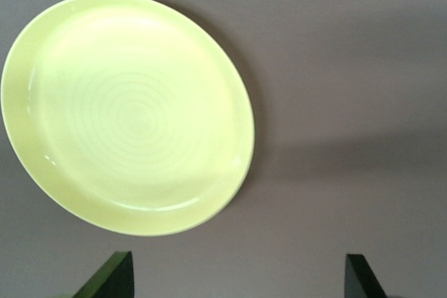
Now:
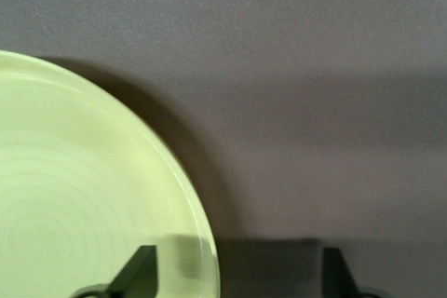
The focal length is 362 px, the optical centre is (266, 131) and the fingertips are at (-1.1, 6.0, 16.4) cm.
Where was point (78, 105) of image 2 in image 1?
[161, 26]
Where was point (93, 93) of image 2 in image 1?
[170, 18]
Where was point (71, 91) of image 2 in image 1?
[156, 18]
